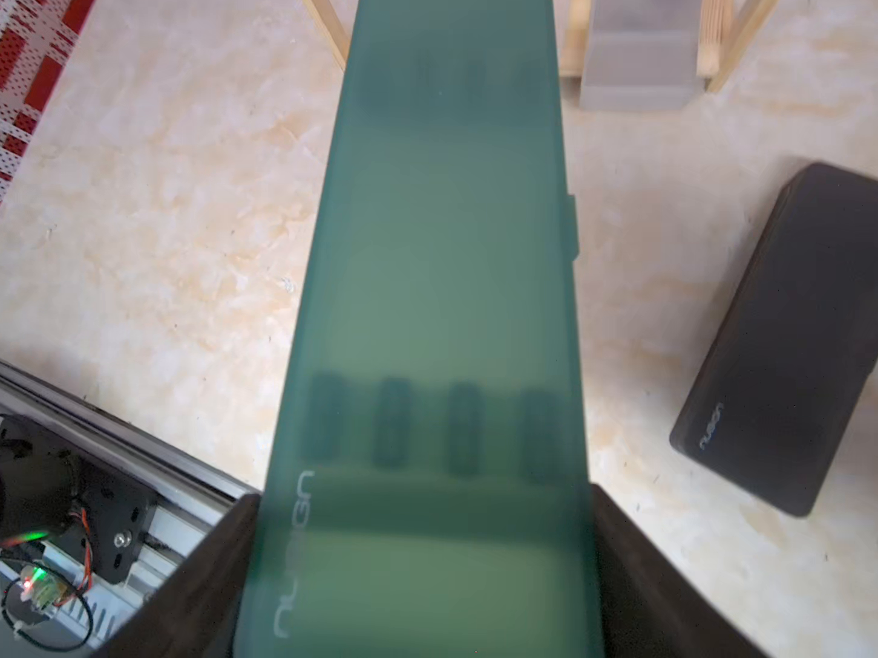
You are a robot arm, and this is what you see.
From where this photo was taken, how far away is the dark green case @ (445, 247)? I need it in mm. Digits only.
110
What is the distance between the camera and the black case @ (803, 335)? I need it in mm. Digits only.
243
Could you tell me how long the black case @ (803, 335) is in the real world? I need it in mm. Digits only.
201
